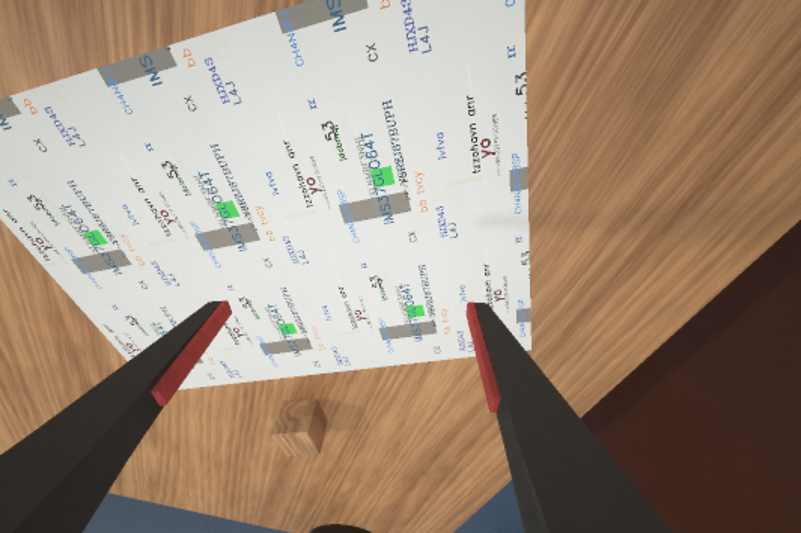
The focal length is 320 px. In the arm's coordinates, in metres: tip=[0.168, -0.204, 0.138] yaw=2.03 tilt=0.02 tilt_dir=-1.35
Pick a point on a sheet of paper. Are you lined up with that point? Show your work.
Sheet of paper: at (291, 176)
Spot straight below the gripper: (370, 221)
Offset right in the image ≈ -0.040 m
Offset up in the image ≈ 0.025 m
Image right, in the arm's axes = (cos(yaw), sin(yaw)) = (cos(2.03), sin(2.03)) = (-0.443, 0.896)
Image up, in the arm's axes = (-sin(yaw), cos(yaw)) = (-0.896, -0.443)
Move = offset right · image right + offset up · image up = -0.040 · (-0.443, 0.896) + 0.025 · (-0.896, -0.443) = (-0.005, -0.047) m
New position = tip + move = (0.168, -0.204) + (-0.005, -0.047) = (0.163, -0.251) m
Distance to move = √((-0.005)² + (-0.047)²) = 0.047 m
Lined up (within 0.02 m)? 0.047 ≥ 0.02, so no
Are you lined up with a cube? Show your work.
Cube: at (300, 428)
Spot straight below the gripper: (370, 221)
Offset right in the image ≈ -0.059 m
Offset up in the image ≈ -0.153 m
Image right, in the arm's axes = (cos(yaw), sin(yaw)) = (cos(2.03), sin(2.03)) = (-0.443, 0.896)
Image up, in the arm's axes = (-sin(yaw), cos(yaw)) = (-0.896, -0.443)
Move = offset right · image right + offset up · image up = -0.059 · (-0.443, 0.896) + (-0.153) · (-0.896, -0.443) = (0.163, 0.015) m
New position = tip + move = (0.168, -0.204) + (0.163, 0.015) = (0.331, -0.189) m
Distance to move = √(0.163² + 0.015²) = 0.164 m
Lined up (within 0.02 m)? 0.164 ≥ 0.02, so no
